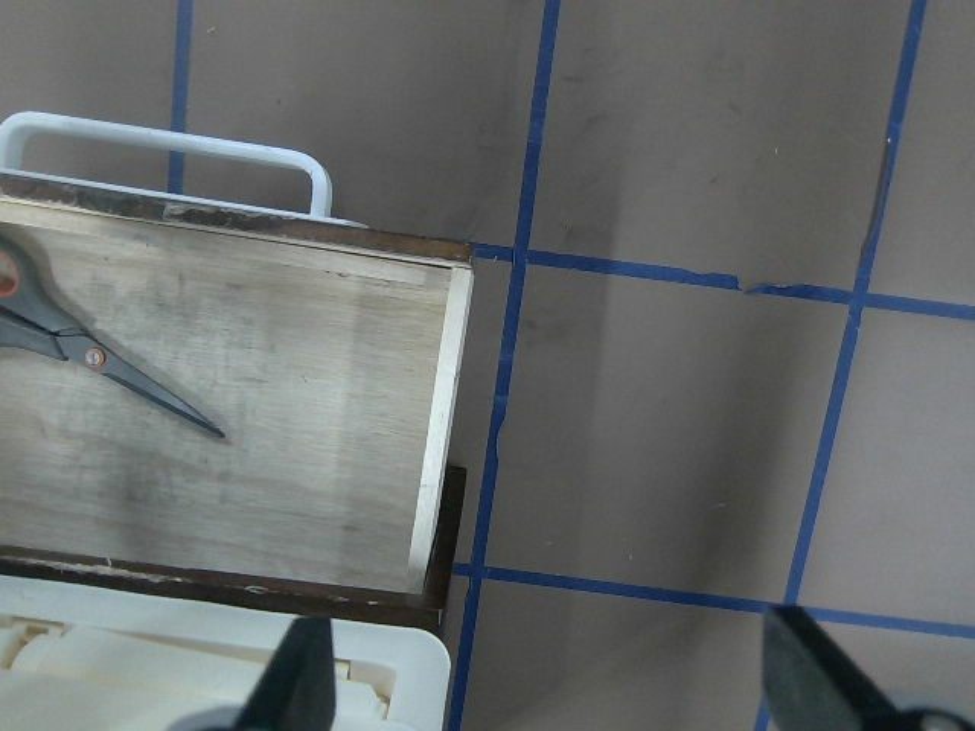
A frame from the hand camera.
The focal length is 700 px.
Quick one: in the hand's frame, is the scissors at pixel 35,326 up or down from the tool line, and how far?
up: 5.9 cm
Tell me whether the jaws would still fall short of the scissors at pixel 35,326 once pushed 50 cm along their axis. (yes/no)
no
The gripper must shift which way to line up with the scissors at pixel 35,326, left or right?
left
